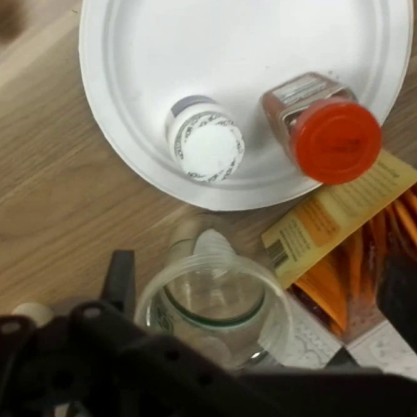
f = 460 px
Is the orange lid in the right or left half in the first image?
right
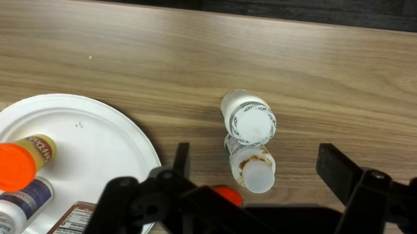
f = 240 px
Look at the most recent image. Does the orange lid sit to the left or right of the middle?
left
